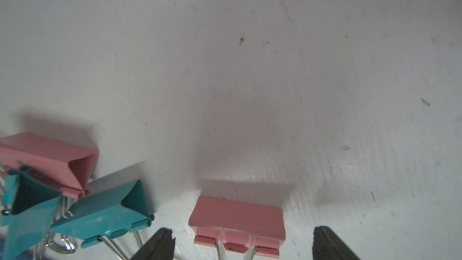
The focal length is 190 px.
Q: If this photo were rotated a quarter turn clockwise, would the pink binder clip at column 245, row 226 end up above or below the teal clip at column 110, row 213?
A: below
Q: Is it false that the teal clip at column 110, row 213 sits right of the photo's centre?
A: yes
